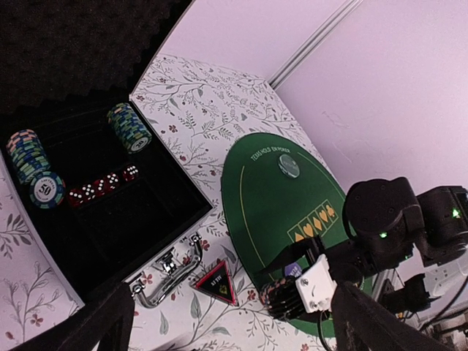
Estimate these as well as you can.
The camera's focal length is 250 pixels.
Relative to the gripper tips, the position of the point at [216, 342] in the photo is lower.
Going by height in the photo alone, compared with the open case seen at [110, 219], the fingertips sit lower.
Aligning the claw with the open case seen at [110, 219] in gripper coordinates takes 0.134m left and 0.066m down.
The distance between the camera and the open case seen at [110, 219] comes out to 0.248m.
